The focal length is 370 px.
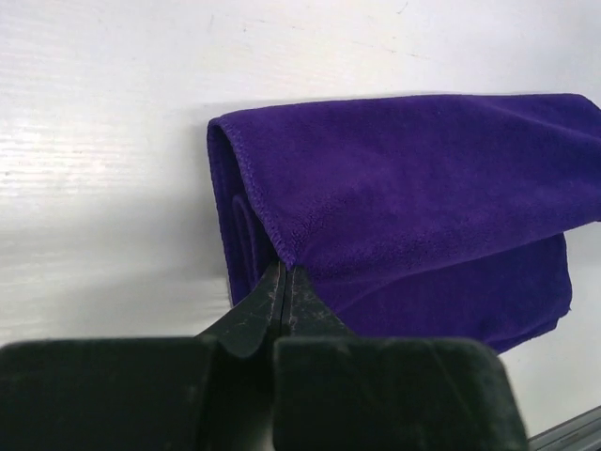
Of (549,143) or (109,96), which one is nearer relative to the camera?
(109,96)

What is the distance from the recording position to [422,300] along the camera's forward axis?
0.234 m

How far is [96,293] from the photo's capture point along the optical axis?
0.169 m

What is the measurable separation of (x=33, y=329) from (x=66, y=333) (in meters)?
0.013

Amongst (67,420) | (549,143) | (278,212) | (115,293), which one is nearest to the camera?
(67,420)

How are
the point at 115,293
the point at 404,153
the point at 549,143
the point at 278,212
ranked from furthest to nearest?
the point at 549,143, the point at 404,153, the point at 115,293, the point at 278,212

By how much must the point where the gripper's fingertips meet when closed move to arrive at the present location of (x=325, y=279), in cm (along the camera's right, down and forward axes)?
(1.5, 0.4, 0.5)

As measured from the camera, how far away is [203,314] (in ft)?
0.629

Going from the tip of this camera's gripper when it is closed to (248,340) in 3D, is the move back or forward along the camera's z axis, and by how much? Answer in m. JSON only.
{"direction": "back", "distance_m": 0.075}

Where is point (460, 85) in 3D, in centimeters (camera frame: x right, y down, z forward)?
(11.3, -10.4, 26.2)

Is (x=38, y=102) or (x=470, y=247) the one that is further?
(x=470, y=247)

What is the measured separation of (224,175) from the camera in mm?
182

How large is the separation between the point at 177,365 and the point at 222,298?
0.551ft

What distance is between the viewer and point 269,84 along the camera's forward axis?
0.652ft

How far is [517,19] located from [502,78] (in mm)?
50

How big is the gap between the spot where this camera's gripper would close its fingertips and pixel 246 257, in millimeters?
37

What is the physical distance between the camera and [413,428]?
0.029 metres

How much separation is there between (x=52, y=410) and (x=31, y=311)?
162 mm

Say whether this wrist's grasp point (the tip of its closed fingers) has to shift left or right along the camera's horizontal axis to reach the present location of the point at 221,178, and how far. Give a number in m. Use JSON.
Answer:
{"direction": "left", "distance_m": 0.035}

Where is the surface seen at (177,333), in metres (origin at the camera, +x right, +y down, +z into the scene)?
(-0.064, 0.052, 0.186)

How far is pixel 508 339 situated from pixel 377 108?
21.4 centimetres

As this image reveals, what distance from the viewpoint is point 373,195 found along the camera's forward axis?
17.3cm

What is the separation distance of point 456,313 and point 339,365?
0.817ft

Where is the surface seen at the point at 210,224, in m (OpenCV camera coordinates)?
(-0.048, -0.003, 0.190)

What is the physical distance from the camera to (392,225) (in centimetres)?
17.0

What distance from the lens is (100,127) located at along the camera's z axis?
6.49 inches

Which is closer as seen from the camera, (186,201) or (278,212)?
(278,212)
